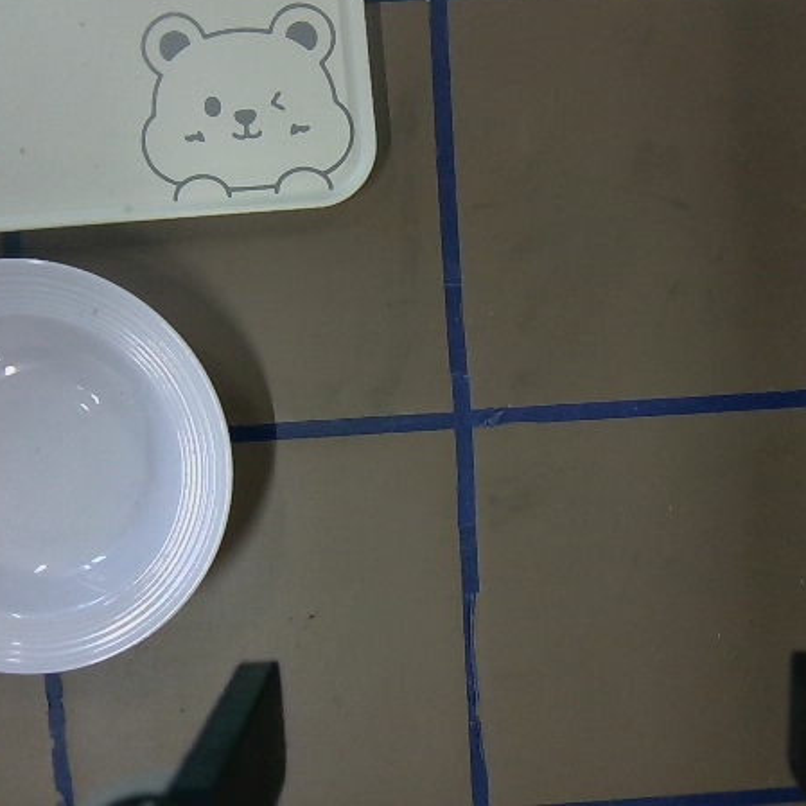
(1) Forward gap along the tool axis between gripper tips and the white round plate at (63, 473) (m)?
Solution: 0.309 meters
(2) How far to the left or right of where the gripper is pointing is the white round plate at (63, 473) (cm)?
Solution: 24.2 centimeters to the left
